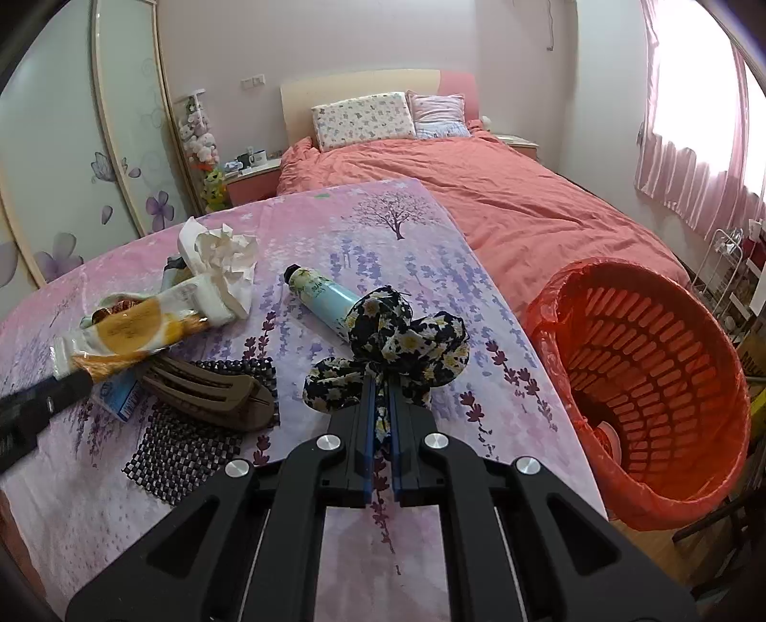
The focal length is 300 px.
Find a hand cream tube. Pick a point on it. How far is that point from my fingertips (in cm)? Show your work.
Where the fingertips would meet: at (384, 393), depth ~ 12.9 cm
Hand cream tube: at (321, 297), depth ~ 20.0 cm
Ahead = object depth - fingertip depth = 20.0 - 12.9 = 7.1 cm
Right of the fingertips ~ -4.3 cm
Down from the fingertips ~ -4.6 cm
Distance = sqrt(ahead**2 + right**2 + down**2) = sqrt(7.1**2 + (-4.3)**2 + (-4.6)**2) = 9.5 cm
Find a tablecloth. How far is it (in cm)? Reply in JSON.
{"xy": [431, 268], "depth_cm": 24.6}
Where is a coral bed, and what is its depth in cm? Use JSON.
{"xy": [479, 192], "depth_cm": 104.6}
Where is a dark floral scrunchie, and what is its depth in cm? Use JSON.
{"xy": [393, 345], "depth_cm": 11.6}
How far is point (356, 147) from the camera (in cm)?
165.8
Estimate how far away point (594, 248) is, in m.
0.704
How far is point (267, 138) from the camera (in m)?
1.824
